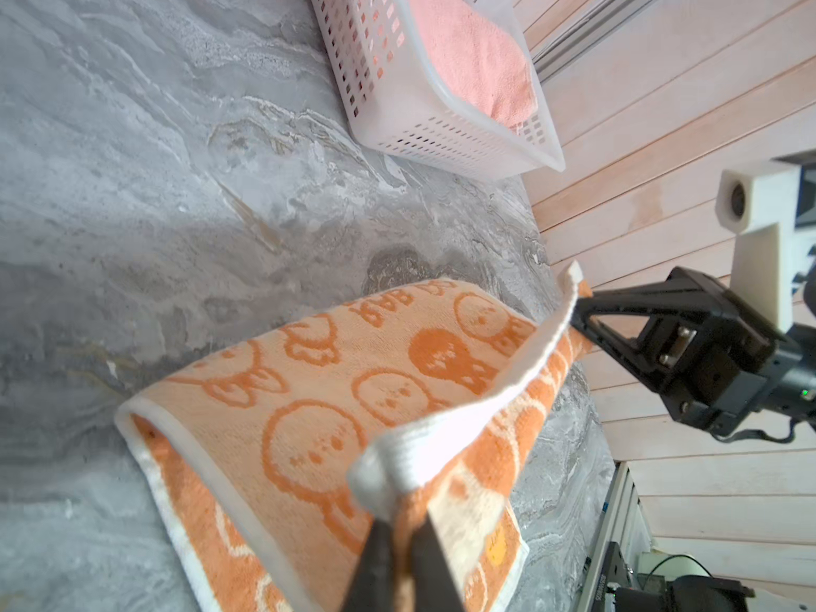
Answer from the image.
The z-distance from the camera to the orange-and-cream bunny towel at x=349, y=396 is seventeen centimetres.
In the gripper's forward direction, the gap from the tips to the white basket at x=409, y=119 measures twenty-six centimetres.
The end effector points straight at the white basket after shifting one centimetre right and ten centimetres up.
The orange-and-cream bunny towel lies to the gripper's left.
